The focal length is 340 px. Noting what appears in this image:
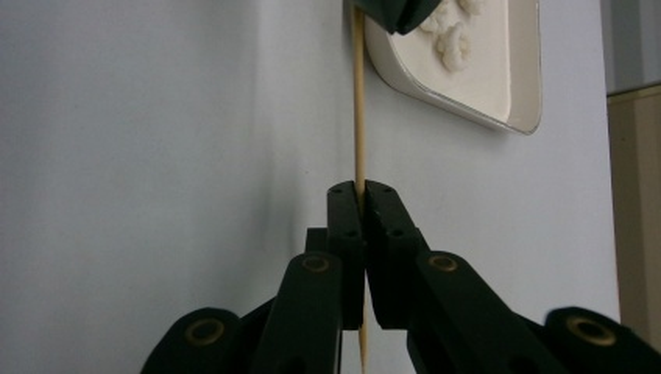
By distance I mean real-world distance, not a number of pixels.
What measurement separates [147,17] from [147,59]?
12mm

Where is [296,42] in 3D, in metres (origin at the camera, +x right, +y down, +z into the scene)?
(-0.013, -0.055, 0.129)

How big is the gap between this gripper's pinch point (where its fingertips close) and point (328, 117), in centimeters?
4.2

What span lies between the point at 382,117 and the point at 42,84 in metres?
0.12

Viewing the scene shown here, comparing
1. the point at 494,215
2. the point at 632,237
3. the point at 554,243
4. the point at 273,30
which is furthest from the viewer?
the point at 632,237

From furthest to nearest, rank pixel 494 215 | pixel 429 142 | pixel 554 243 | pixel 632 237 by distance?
pixel 632 237, pixel 554 243, pixel 494 215, pixel 429 142

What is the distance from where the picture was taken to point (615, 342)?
48mm

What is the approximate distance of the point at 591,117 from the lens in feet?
1.15

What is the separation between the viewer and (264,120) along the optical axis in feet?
0.39

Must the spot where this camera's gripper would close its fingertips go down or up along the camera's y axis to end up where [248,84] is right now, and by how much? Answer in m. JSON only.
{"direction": "up", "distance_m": 0.041}

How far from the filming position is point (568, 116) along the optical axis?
12.04 inches

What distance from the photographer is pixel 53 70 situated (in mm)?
83

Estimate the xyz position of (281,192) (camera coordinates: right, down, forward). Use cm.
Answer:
(-1.7, 0.2, 12.0)

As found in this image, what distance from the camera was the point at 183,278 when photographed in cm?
9.7

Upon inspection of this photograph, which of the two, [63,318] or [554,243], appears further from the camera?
[554,243]

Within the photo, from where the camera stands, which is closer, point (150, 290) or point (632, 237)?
point (150, 290)

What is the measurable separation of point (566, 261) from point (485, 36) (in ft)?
0.65

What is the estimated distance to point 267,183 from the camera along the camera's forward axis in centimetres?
11.6

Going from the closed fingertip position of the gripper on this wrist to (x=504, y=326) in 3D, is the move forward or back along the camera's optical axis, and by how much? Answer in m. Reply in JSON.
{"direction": "back", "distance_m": 0.063}

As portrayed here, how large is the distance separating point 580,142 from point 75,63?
38.7 cm

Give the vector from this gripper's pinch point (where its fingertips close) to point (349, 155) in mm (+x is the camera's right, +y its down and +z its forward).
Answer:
(-1, -20, 28)

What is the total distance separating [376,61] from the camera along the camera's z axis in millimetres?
148

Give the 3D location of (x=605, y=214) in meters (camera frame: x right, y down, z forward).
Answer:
(0.292, 0.029, 0.356)

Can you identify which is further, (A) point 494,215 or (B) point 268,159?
(A) point 494,215

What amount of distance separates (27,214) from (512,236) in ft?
0.79

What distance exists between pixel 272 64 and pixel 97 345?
0.324 ft

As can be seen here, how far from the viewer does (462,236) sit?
187 millimetres
